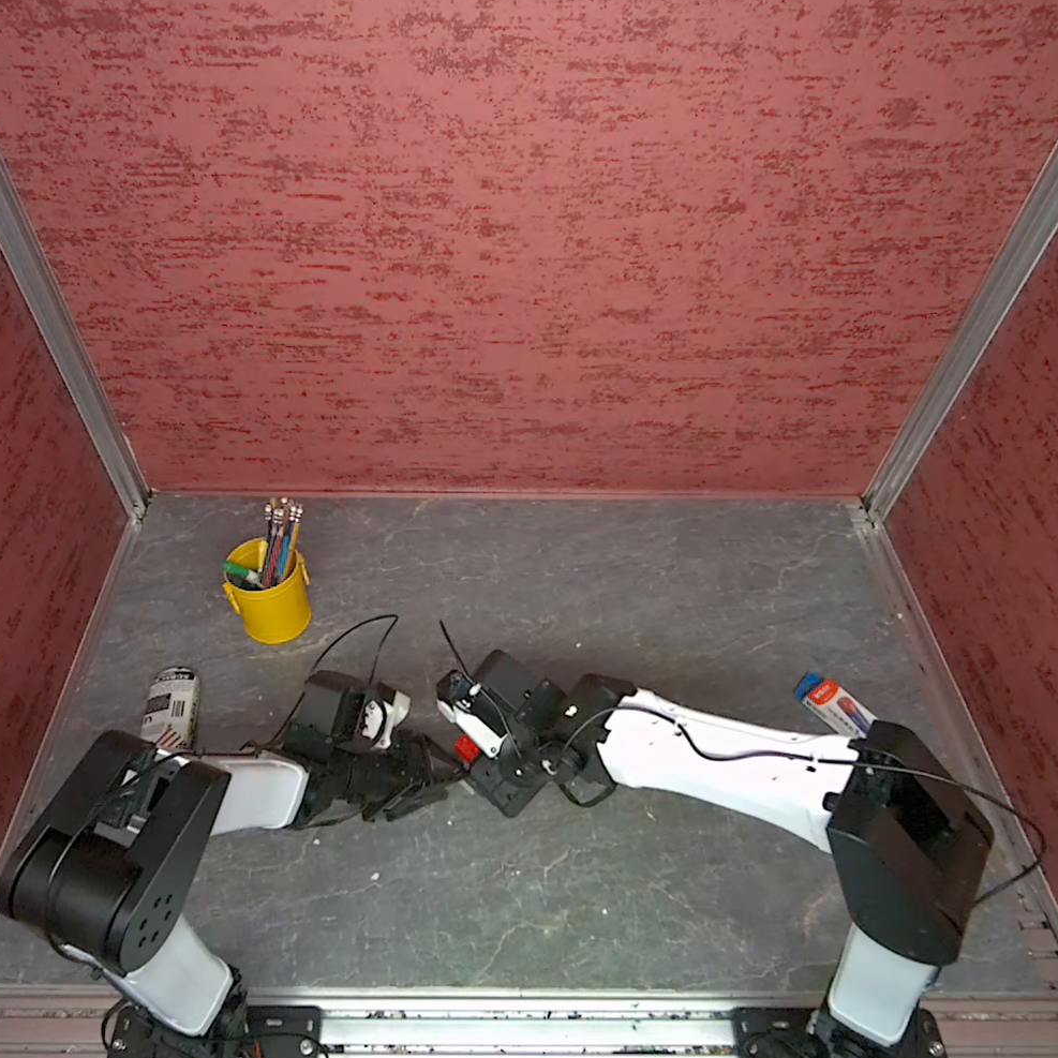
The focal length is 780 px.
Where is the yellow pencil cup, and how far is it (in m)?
(271, 612), 1.010 m
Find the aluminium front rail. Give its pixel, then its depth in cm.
(496, 1045), 76.8 cm
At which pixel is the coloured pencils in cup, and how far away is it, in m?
(283, 518), 0.970 m
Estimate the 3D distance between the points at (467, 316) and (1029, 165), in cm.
66.2
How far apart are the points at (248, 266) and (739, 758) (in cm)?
80.9
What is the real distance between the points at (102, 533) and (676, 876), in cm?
94.1
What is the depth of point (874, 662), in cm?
104.9
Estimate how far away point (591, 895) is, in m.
0.85
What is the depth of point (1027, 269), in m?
0.94
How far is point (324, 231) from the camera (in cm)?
92.4
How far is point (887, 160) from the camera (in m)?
0.87
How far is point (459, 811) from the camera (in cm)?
91.3
